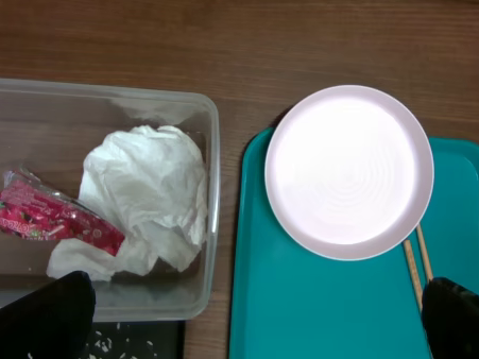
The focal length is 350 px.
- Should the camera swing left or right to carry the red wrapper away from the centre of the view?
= right
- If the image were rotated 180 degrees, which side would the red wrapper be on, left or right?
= right
